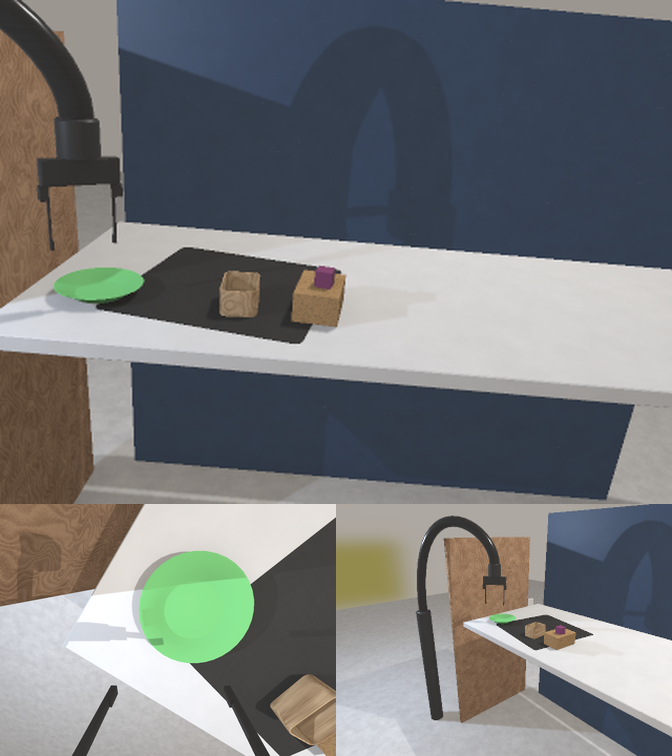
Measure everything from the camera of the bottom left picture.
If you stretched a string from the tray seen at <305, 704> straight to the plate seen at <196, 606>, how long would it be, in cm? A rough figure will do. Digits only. 23
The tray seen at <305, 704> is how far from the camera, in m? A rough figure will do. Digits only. 0.23
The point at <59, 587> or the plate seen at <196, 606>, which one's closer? plate seen at <196, 606>
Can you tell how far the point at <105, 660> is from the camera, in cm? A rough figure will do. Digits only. 25
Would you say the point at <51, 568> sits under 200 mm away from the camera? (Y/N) N
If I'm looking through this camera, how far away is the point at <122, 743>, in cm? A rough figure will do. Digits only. 157
